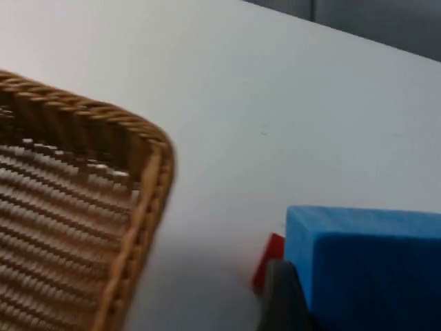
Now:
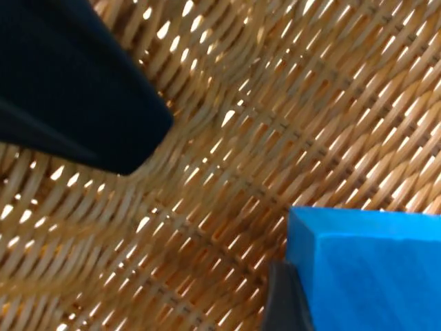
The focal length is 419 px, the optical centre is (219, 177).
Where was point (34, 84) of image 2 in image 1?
out of view
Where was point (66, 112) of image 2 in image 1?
out of view
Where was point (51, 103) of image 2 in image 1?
out of view
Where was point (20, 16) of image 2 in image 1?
out of view
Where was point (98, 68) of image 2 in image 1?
out of view
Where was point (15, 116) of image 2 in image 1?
out of view
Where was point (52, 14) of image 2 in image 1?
out of view
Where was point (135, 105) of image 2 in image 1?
out of view
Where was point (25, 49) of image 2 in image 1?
out of view
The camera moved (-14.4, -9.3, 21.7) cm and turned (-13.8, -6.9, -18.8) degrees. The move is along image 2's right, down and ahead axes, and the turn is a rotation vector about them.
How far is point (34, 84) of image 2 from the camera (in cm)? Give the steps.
In image 1: out of view, so can't triangulate
Depth by eye ≈ 8.7 cm
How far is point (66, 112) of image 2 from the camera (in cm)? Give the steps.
In image 1: out of view, so can't triangulate
Depth by eye ≈ 9.3 cm
